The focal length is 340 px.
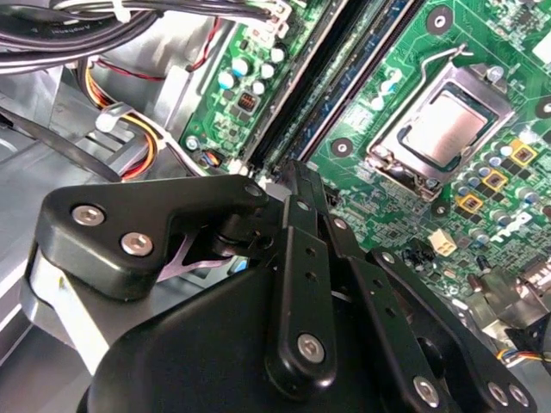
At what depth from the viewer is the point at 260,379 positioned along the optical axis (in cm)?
6.2

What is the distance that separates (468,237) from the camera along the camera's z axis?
0.713ft

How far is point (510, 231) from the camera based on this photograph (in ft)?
0.702

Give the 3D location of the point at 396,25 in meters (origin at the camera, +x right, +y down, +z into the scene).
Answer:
(0.057, -0.083, 0.157)

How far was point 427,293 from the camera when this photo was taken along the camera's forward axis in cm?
11.1

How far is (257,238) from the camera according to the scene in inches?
4.50

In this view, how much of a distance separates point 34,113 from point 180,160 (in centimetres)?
7.0

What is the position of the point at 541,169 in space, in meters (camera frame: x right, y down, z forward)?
(0.151, -0.020, 0.190)

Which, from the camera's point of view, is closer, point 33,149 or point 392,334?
point 392,334

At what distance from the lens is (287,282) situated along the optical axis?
8.0 centimetres

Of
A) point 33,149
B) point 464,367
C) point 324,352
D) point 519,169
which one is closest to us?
point 324,352

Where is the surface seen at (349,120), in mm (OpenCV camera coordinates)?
(41, -45, 184)

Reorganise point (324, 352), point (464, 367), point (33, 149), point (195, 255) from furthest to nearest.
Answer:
point (33, 149) > point (195, 255) > point (464, 367) > point (324, 352)

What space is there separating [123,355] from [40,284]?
3.7cm

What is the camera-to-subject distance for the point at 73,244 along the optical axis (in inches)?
2.69

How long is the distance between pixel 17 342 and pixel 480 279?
0.900 feet

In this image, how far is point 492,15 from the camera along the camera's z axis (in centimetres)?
15.4

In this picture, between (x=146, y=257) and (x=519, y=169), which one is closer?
(x=146, y=257)

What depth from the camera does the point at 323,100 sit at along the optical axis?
6.92 inches

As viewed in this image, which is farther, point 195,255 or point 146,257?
point 195,255

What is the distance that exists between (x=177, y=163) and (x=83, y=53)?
0.316 ft

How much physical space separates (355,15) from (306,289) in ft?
0.443

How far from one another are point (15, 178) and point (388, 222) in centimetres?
19.2
